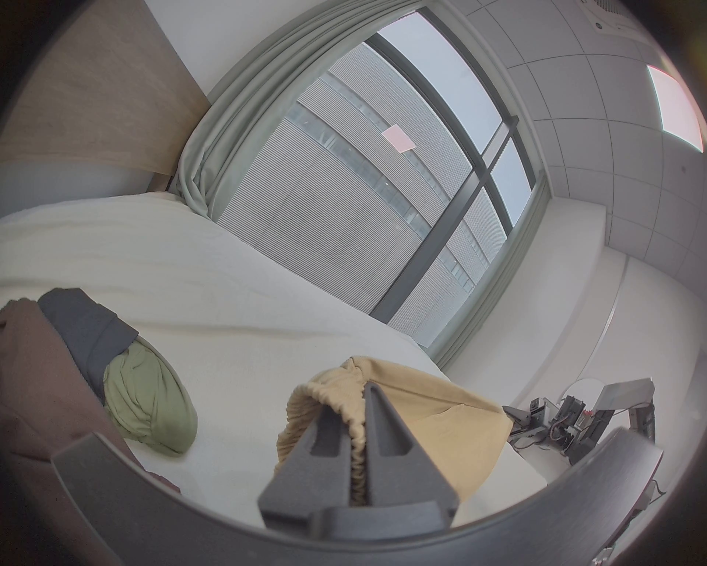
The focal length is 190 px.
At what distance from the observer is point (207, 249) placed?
54.2 cm

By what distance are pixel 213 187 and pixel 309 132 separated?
60.4cm

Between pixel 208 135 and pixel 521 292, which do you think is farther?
pixel 521 292

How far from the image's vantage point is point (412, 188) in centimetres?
127.7

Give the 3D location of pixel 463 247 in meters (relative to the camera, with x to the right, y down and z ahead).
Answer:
(0.973, -0.318, 1.540)

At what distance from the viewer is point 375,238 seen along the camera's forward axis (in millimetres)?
1325

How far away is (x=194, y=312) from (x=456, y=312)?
202.8 centimetres

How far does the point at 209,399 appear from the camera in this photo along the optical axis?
198mm

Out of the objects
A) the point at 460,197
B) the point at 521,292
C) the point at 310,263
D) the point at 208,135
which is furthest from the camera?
the point at 521,292

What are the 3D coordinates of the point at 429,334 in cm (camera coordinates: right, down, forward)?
(73.4, 48.8, 174.4)

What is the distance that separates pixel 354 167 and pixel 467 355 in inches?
80.88

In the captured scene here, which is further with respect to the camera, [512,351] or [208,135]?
[512,351]

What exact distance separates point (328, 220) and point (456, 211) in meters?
1.027

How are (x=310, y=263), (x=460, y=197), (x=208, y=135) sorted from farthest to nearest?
(x=460, y=197), (x=310, y=263), (x=208, y=135)

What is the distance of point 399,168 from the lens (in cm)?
117.9

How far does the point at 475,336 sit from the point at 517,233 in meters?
1.192

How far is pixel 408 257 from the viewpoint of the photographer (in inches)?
58.64

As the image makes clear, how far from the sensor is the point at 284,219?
3.454ft

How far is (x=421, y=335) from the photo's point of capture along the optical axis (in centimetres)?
170.9

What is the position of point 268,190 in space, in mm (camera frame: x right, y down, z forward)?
(-479, -522, 956)

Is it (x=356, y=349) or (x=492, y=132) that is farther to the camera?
(x=492, y=132)

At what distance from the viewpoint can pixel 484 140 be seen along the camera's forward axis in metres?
1.348

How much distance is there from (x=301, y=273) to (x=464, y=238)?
54.91 inches
